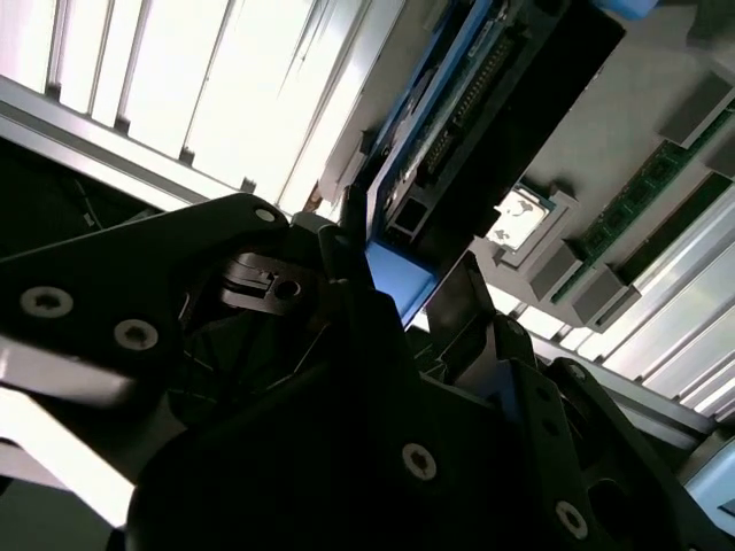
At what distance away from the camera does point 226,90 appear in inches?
9.83

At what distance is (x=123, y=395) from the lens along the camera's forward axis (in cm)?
6.2

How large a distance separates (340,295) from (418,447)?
0.038 metres

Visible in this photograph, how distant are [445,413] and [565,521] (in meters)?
0.026

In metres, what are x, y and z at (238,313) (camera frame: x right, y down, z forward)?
(-0.029, 0.009, 0.103)

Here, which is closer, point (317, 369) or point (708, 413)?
point (317, 369)

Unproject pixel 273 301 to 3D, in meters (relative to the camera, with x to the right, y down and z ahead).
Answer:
(-0.021, 0.007, 0.106)

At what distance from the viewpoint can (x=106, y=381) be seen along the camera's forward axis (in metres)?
0.061

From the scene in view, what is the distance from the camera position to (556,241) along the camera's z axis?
276 mm

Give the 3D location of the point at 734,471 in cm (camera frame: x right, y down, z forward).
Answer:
(27.8, 15.0, 34.0)

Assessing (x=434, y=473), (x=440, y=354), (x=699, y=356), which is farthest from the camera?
(x=699, y=356)

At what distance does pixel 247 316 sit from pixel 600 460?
0.085 metres

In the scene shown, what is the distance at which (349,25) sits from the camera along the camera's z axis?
231mm

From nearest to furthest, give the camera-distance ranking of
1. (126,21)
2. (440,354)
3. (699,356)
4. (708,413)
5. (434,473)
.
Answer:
(434,473)
(440,354)
(126,21)
(699,356)
(708,413)

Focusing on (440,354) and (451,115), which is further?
(440,354)

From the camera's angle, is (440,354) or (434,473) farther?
(440,354)

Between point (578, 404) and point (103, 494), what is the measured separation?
10.0 cm

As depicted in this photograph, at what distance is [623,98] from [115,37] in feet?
0.884

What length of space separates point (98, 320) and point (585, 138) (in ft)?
0.831

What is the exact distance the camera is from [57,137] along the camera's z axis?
0.875 ft

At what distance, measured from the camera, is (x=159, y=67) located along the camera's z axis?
24.5 cm

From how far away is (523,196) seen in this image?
253 mm

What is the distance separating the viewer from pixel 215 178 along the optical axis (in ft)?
0.907
